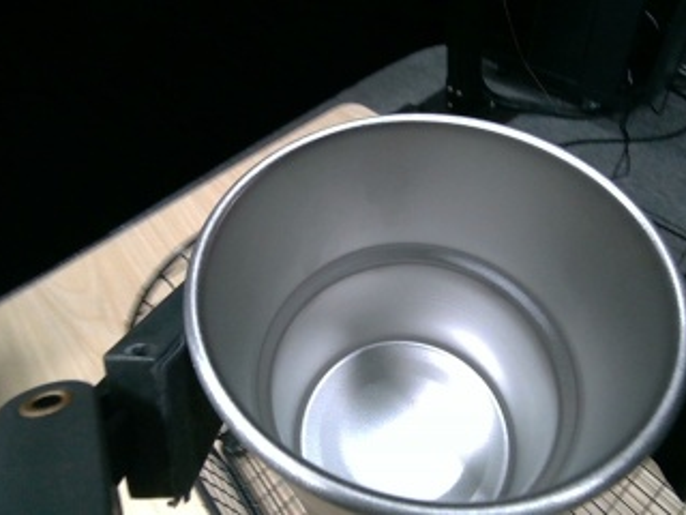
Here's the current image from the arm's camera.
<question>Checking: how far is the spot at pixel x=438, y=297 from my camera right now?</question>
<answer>4.3 inches</answer>
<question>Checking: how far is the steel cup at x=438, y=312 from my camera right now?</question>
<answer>4.4 inches</answer>
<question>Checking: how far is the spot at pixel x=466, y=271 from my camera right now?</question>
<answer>4.1 inches</answer>
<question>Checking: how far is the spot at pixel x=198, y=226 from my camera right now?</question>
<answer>18.6 inches</answer>
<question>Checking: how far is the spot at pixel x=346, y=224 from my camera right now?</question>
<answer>3.8 inches</answer>
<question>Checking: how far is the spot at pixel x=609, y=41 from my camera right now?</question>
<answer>52.5 inches</answer>
